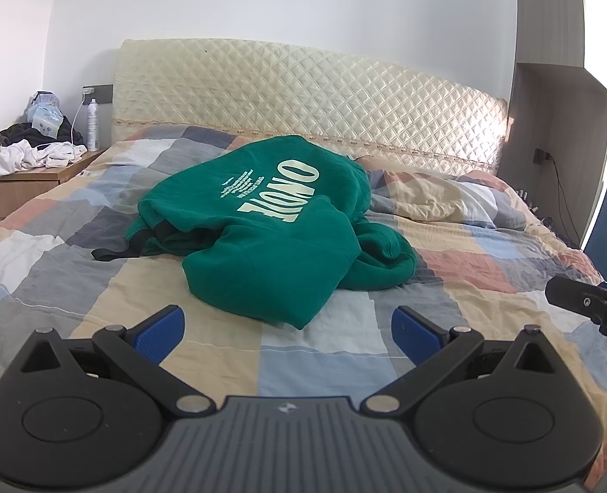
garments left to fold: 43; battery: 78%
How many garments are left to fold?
43 garments
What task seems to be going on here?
picking up or folding a green garment
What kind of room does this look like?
a bedroom
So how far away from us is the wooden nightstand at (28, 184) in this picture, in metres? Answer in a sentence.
The depth is 0.91 metres.
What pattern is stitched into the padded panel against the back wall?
diamond quilting
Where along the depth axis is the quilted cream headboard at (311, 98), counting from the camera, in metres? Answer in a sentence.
The camera is 1.31 metres from the quilted cream headboard at (311, 98).
